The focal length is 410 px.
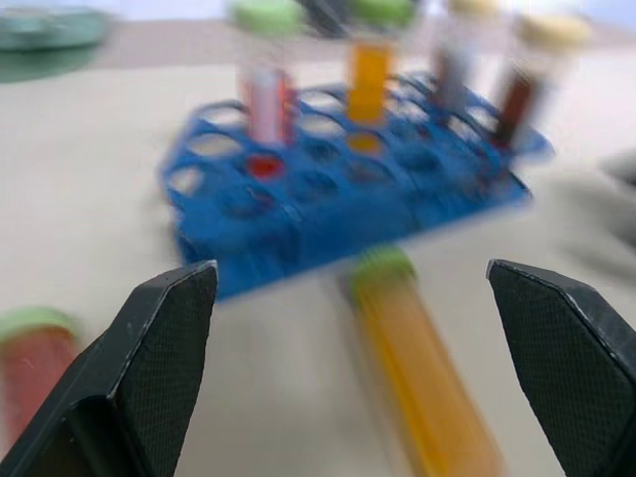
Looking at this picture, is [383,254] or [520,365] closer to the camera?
[520,365]

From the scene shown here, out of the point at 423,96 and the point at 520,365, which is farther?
the point at 423,96

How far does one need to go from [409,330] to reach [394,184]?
91 mm

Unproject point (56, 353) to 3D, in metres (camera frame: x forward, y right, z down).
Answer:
(0.162, -0.105, 0.046)

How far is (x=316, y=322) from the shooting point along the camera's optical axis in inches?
8.16

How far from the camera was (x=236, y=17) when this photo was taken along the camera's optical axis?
217 millimetres

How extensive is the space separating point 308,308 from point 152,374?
0.15 metres

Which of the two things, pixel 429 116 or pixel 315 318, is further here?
pixel 429 116

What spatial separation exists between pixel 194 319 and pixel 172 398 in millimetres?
18

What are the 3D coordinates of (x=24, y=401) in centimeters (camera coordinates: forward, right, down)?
(15.3, -11.2, 6.3)

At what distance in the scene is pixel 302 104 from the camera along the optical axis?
0.30 metres

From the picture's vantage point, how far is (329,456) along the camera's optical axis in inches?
6.18

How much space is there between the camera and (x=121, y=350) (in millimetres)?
62

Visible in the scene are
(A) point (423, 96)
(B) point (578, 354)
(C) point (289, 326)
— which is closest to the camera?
(B) point (578, 354)

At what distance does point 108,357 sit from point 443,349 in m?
0.16

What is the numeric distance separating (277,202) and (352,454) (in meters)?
0.13

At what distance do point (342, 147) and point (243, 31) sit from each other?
0.09 m

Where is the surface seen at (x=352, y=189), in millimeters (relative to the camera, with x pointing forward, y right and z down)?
(232, 20, -28)

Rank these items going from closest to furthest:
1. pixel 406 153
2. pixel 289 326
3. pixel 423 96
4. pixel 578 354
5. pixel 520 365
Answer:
pixel 578 354 → pixel 520 365 → pixel 289 326 → pixel 406 153 → pixel 423 96

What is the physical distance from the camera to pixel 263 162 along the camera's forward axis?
0.825ft

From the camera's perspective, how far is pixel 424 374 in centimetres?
17.2

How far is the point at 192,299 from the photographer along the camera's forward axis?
0.09 metres

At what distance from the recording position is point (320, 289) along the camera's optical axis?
0.737 ft
